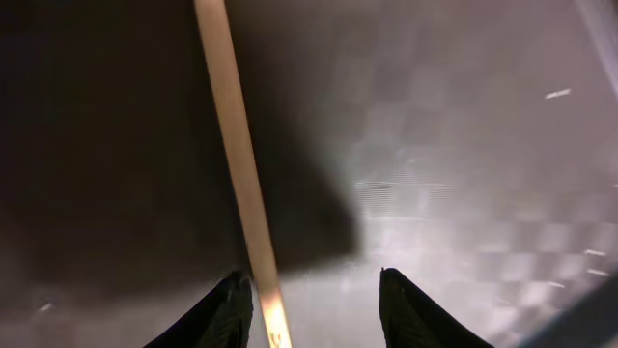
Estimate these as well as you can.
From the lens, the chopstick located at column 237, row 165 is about 3.8 in away.
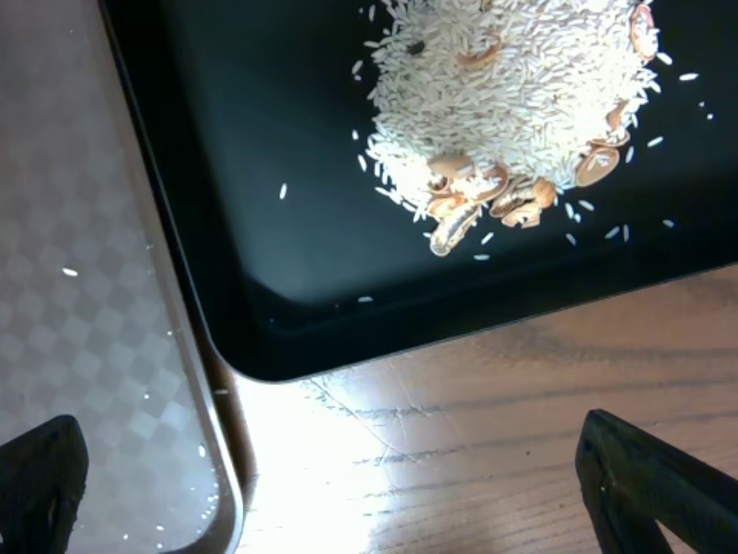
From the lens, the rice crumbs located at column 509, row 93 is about 8.4 in away.
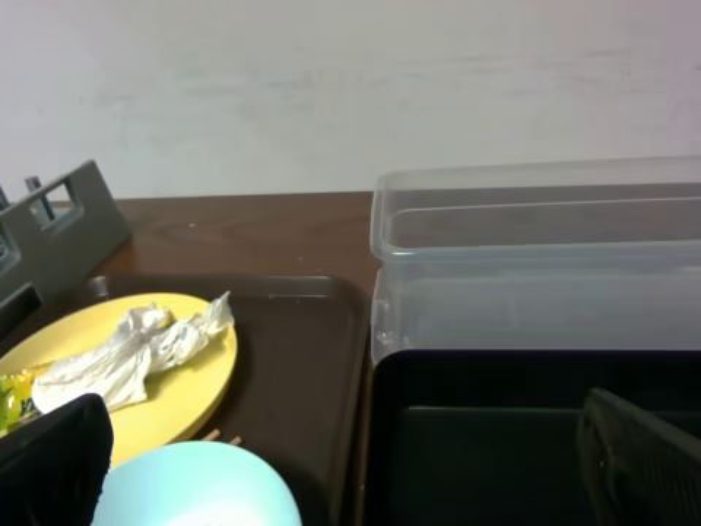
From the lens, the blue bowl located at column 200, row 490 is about 9.6 in away.
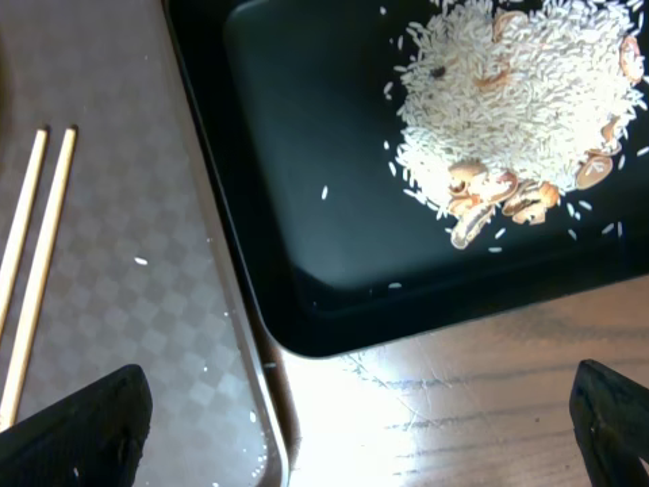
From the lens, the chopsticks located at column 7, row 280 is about 10.2 in away.
